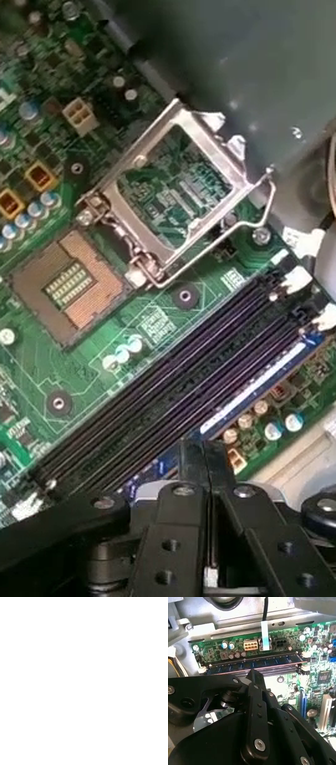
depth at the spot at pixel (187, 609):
18.4 centimetres.
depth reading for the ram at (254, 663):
18.6 centimetres.
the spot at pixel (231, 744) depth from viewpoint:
6.5 centimetres.
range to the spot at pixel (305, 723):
10.3 centimetres.
